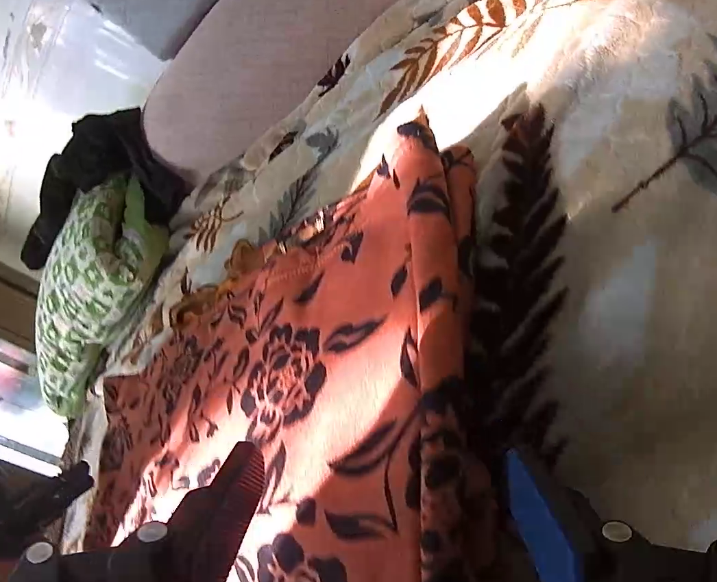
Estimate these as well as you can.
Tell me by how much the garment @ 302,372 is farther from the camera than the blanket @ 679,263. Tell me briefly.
The garment @ 302,372 is 8.6cm farther back.
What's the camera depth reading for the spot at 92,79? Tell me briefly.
It's roughly 69.1cm from the lens.
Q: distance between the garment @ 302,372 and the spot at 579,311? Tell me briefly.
I'd say 12.7cm.
